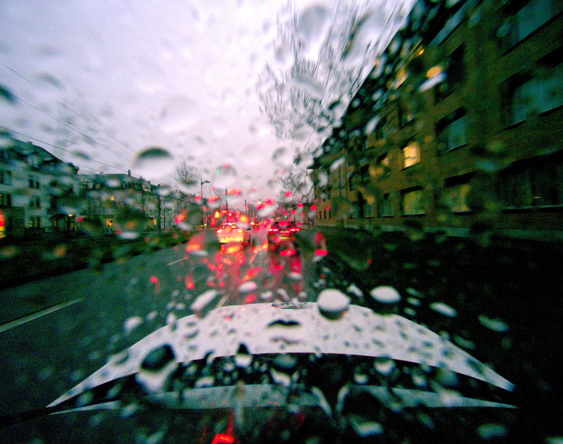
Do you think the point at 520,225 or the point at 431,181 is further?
the point at 431,181

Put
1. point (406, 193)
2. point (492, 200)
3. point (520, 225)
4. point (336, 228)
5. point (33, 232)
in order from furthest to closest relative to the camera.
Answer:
point (33, 232) > point (336, 228) > point (406, 193) > point (492, 200) > point (520, 225)

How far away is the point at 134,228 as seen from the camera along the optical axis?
2592 inches

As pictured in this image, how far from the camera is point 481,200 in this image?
410 inches

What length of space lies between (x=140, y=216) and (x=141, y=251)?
66858 millimetres

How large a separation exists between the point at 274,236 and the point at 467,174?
10.4 m

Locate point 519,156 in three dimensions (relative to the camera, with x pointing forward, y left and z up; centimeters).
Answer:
(870, -968, 262)

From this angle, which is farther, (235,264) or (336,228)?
(336,228)

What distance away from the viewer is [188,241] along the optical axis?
17.9m

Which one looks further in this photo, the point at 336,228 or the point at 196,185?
the point at 336,228

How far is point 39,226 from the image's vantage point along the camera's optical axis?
39.1 metres

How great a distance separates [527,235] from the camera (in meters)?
8.56

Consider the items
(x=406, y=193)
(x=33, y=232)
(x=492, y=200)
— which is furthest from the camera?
(x=33, y=232)

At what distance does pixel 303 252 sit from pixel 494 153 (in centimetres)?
978

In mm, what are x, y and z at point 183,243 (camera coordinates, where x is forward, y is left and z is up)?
(16648, 7286, -1582)

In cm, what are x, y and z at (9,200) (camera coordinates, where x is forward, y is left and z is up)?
(3499, 4204, 335)

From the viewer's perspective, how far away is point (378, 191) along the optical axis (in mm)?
20599

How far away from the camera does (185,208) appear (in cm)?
2140

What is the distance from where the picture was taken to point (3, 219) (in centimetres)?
2454

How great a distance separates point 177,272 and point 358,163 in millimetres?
7836

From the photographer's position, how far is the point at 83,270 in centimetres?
742

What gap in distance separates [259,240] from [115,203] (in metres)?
69.9

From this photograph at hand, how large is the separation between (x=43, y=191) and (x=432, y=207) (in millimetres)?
57769
